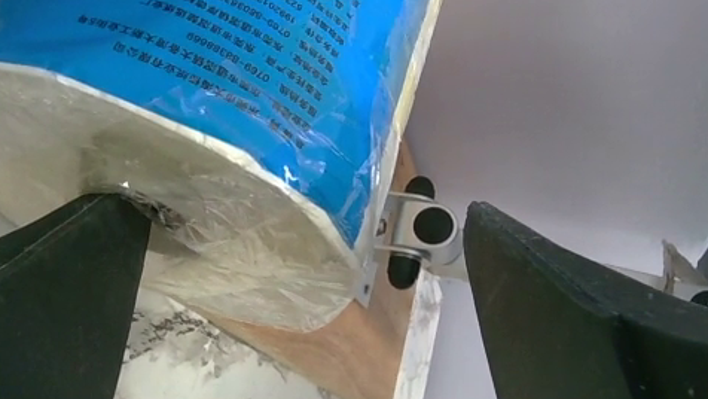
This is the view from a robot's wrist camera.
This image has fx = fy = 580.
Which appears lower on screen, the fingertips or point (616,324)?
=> In the photo, point (616,324) appears lower than the fingertips.
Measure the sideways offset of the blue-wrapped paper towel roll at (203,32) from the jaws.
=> About 15 mm to the left.
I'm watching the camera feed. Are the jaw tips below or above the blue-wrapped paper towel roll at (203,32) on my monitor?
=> In the photo, the jaw tips are below the blue-wrapped paper towel roll at (203,32).
